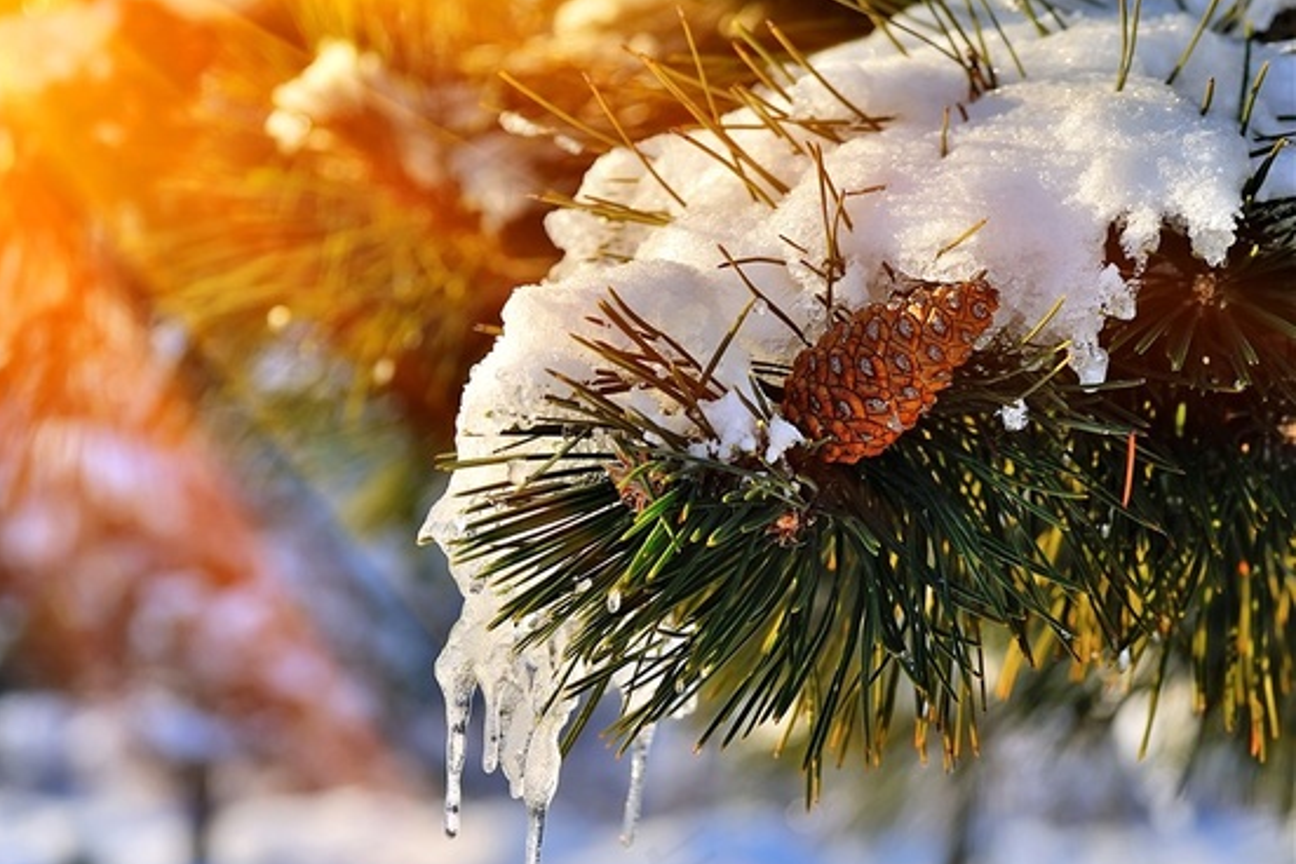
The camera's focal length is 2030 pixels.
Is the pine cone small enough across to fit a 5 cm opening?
yes
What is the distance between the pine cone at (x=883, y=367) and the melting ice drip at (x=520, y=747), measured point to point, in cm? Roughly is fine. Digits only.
13
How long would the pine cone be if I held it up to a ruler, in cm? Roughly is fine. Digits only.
5
